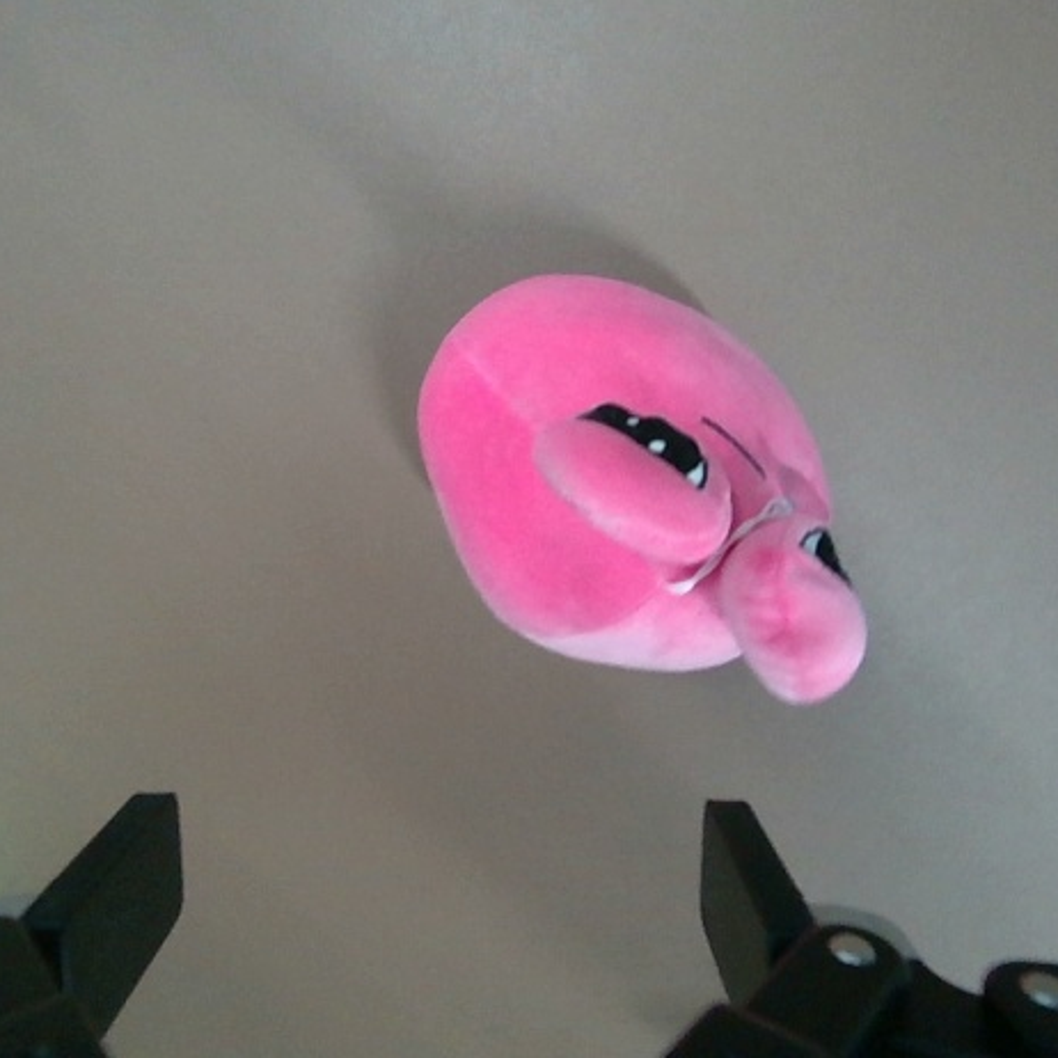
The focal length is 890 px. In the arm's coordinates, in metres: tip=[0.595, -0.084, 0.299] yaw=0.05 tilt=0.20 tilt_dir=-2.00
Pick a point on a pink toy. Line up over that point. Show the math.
Pink toy: pixel (626, 472)
Where the gripper would land: (511, 575)
Error right in the image ~ 0.038 m
Error up in the image ~ 0.049 m
Image right, in the arm's axes = (cos(yaw), sin(yaw)) = (cos(0.05), sin(0.05)) = (0.999, 0.050)
Image up, in the arm's axes = (-sin(yaw), cos(yaw)) = (-0.050, 0.999)
Move = error right * image right + error up * image up = 0.038 * (0.999, 0.050) + 0.049 * (-0.050, 0.999) = (0.036, 0.051) m
Target = tip + move = (0.595, -0.084) + (0.036, 0.051) = (0.631, -0.033) m
Distance to move = sqrt(0.036**2 + 0.051**2) = 0.062 m
Already lined up (within 0.02 m)? 0.062 >= 0.02, so no
